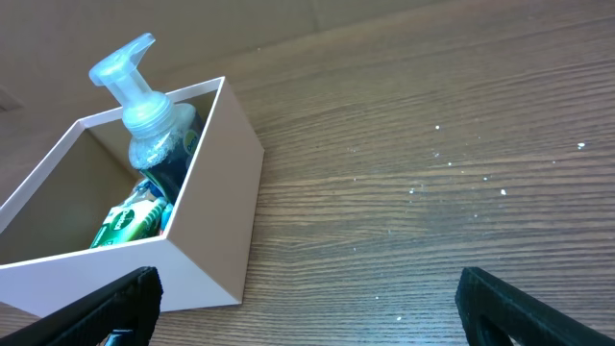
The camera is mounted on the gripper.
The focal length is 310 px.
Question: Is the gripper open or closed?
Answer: Open

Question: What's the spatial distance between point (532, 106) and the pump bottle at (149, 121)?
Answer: Roughly 35.1 cm.

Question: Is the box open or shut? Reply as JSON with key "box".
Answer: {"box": "open"}

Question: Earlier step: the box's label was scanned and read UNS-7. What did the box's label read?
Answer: UNS-7

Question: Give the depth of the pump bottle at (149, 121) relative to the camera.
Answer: It's about 25.0 cm away.

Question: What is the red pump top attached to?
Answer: The pump top is light blue, on a bottle

